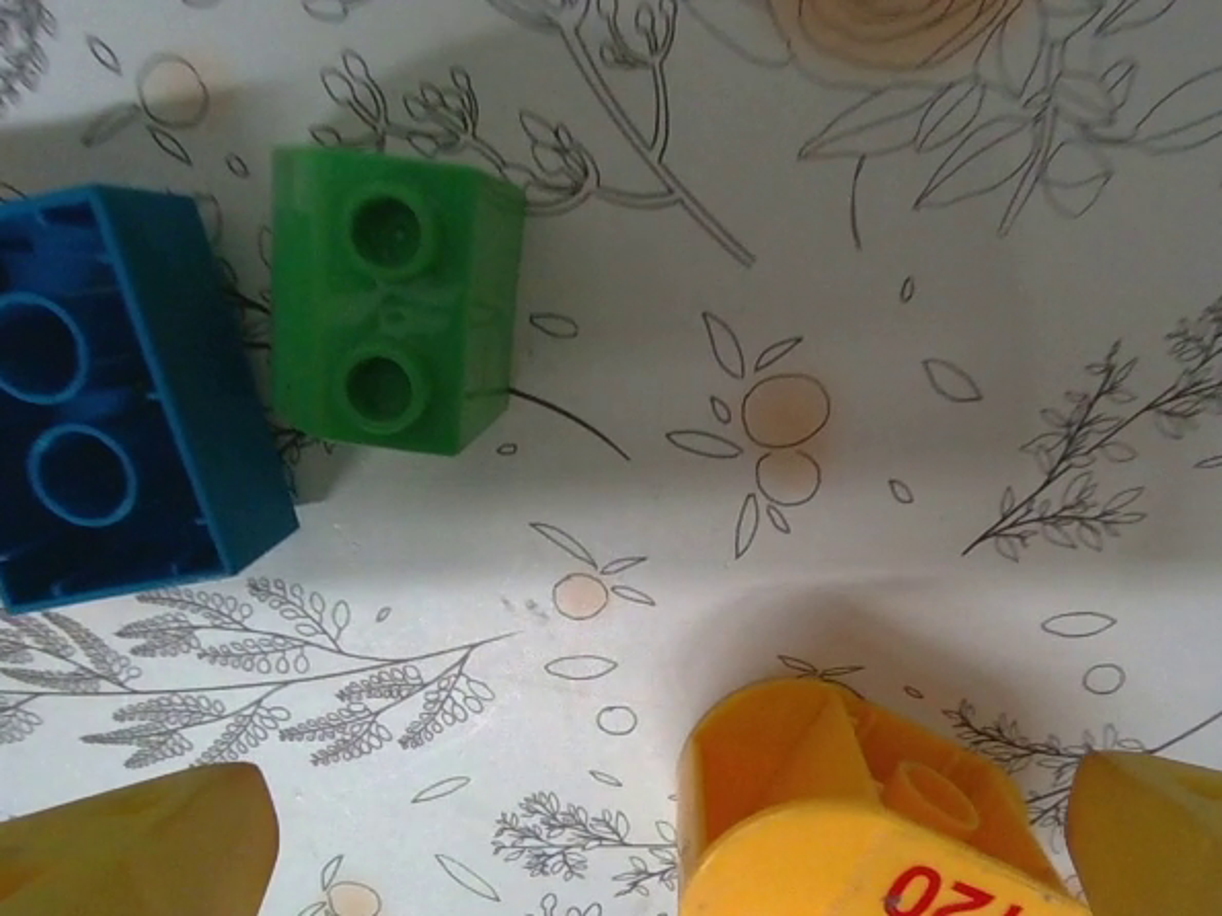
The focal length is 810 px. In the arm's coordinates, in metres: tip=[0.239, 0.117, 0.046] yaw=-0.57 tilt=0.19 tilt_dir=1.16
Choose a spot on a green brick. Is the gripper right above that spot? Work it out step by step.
Green brick: at (395, 251)
Going straight down, the gripper lands at: (676, 659)
Gap right in the image ≈ -0.029 m
Gap up in the image ≈ 0.061 m
Image right, in the arm's axes = (cos(yaw), sin(yaw)) = (cos(-0.57), sin(-0.57)) = (0.842, -0.540)
Image up, in the arm's axes = (-sin(yaw), cos(yaw)) = (0.540, 0.842)
Move = gap right · image right + gap up · image up = -0.029 · (0.842, -0.540) + 0.061 · (0.540, 0.842) = (0.009, 0.067) m
Goal = tip + move = (0.239, 0.117) + (0.009, 0.067) = (0.248, 0.184) m
Length of the move = √(0.009² + 0.067²) = 0.068 m
Lined up (within 0.02 m)? 0.068 ≥ 0.02, so no
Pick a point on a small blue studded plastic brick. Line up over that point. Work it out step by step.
Small blue studded plastic brick: at (144, 483)
Going straight down, the gripper lands at: (676, 659)
Gap right in the image ≈ -0.066 m
Gap up in the image ≈ 0.035 m
Image right, in the arm's axes = (cos(yaw), sin(yaw)) = (cos(-0.57), sin(-0.57)) = (0.842, -0.540)
Image up, in the arm's axes = (-sin(yaw), cos(yaw)) = (0.540, 0.842)
Move = gap right · image right + gap up · image up = -0.066 · (0.842, -0.540) + 0.035 · (0.540, 0.842) = (-0.037, 0.065) m
Goal = tip + move = (0.239, 0.117) + (-0.037, 0.065) = (0.202, 0.182) m
Length of the move = √((-0.037)² + 0.065²) = 0.075 m
Lined up to begin with (within 0.02 m)? 0.075 ≥ 0.02, so no
